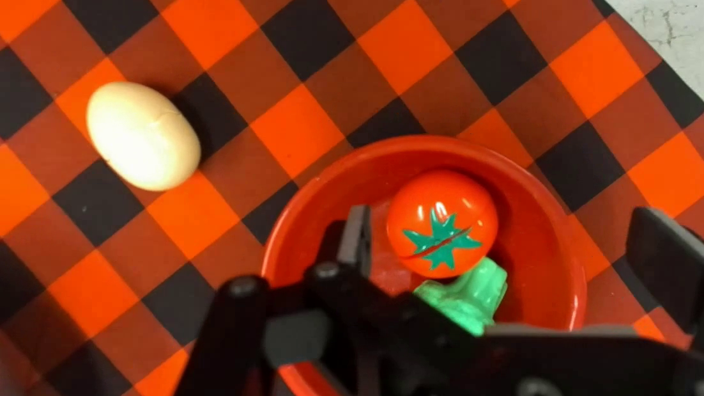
Operator: Suppose a coordinate system puts the egg at x=140, y=131 at a lower x than the tomato plush toy at x=441, y=217. Toward which image side, left or right, does x increase?
Robot: right
Operator: Tap the tomato plush toy at x=441, y=217 on its left side, camera view. Does the tomato plush toy at x=441, y=217 end up farther or closer, relative to the egg at x=140, y=131?
Robot: farther
Operator: Where should a robot be, right or left of the red bowl at x=543, y=302, to pull it away from the side edge of the picture it's nearest?
Robot: left
